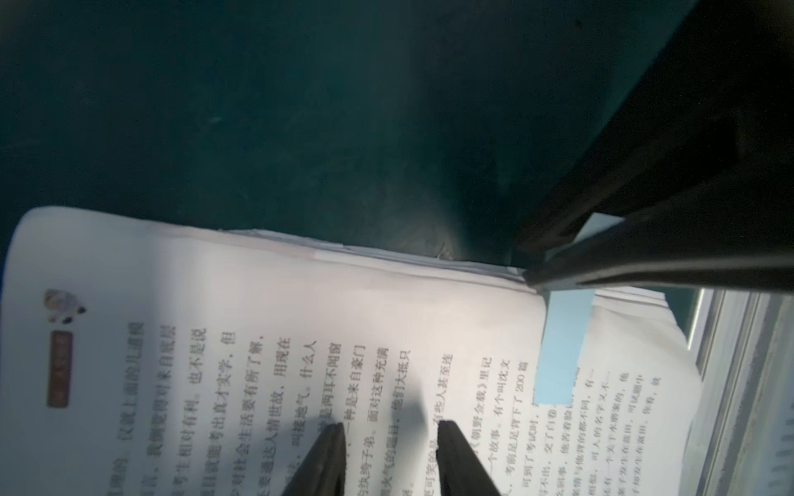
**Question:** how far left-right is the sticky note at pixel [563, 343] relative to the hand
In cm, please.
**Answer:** Right: 7.2cm.

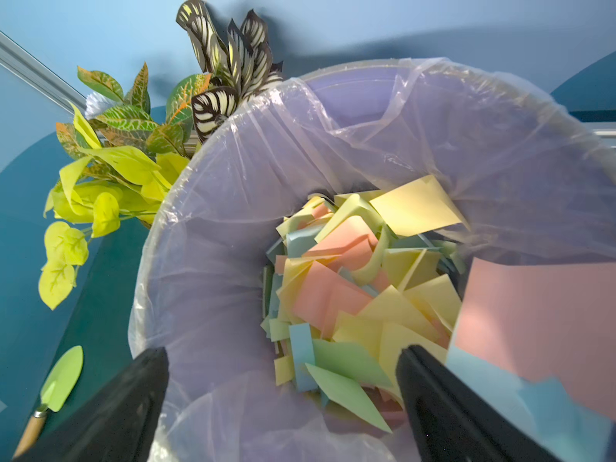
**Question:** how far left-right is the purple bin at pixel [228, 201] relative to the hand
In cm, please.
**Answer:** Left: 4.2cm.

